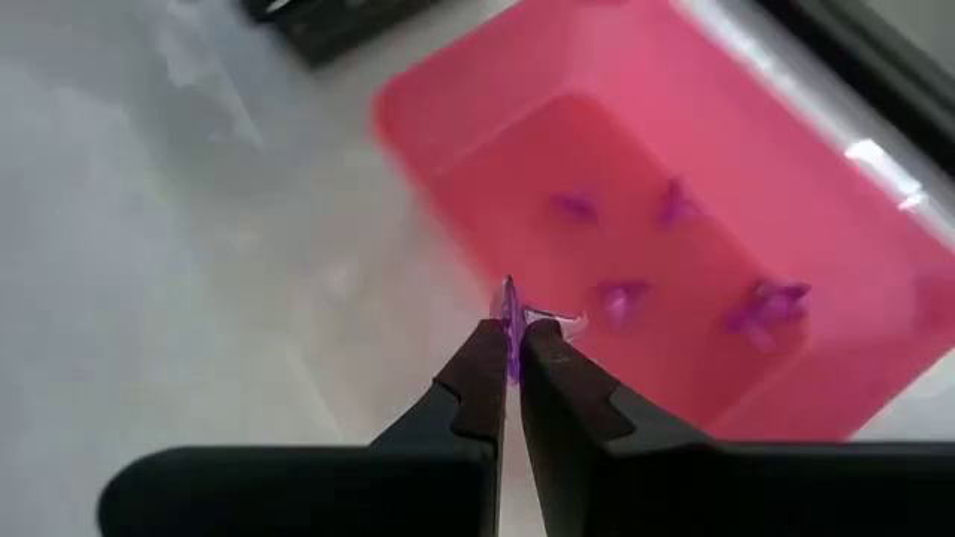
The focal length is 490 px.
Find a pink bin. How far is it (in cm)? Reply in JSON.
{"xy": [585, 102], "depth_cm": 24.6}
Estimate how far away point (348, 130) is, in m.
0.25
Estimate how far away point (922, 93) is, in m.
0.23
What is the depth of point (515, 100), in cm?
23.2
